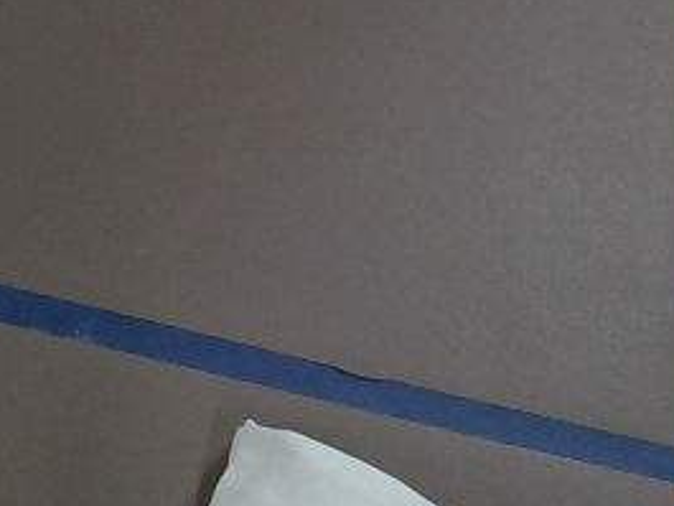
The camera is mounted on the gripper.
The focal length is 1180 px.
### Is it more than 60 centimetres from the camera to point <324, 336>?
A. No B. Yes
A

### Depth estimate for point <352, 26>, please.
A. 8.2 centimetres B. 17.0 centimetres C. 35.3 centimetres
C

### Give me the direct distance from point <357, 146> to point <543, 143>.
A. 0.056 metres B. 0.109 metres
A

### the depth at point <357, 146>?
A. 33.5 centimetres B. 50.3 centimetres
A

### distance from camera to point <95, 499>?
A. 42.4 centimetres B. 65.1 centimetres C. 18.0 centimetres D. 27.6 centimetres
D

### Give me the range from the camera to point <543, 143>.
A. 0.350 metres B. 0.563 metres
A

